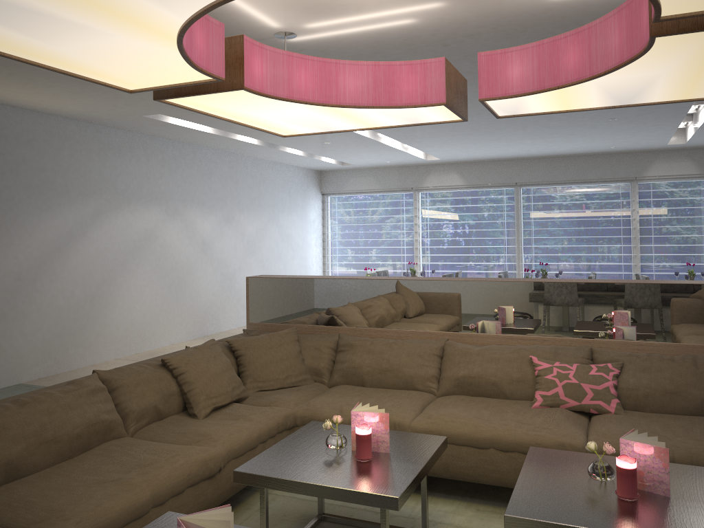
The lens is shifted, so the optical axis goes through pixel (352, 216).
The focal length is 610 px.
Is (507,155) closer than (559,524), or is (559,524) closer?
(559,524)

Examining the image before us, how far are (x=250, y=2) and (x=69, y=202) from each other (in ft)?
12.6

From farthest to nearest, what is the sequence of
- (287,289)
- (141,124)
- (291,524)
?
1. (141,124)
2. (287,289)
3. (291,524)

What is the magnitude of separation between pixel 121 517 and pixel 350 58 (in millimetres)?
3061

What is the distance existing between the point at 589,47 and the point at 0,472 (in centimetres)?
273

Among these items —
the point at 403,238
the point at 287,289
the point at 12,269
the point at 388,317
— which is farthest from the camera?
the point at 403,238

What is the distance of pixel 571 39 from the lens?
8.21ft

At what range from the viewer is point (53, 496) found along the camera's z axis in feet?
6.90

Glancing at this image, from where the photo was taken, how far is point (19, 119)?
18.2ft

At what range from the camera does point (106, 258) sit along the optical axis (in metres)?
6.48

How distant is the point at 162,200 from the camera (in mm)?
7307

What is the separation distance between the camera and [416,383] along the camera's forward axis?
3.45m

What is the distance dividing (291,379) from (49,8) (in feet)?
8.27

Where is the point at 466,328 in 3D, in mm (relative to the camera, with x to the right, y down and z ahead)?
(698, 688, 3707)

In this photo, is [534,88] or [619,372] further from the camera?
[619,372]

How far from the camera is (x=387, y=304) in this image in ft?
12.8

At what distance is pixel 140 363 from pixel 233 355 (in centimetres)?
57

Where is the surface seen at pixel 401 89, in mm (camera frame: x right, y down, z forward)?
(235, -604, 2902)

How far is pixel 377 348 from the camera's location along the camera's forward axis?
3620 millimetres

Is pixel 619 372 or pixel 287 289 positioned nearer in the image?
pixel 619 372

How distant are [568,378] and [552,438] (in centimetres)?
45

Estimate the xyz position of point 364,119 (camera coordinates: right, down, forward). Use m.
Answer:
(0.07, -0.51, 3.22)

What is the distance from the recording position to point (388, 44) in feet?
12.7
